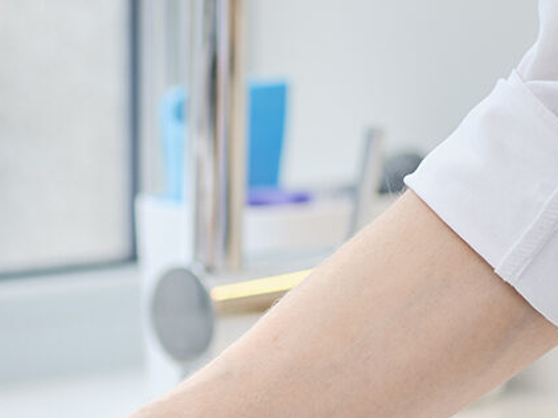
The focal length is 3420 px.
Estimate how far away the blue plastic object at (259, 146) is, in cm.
171.8
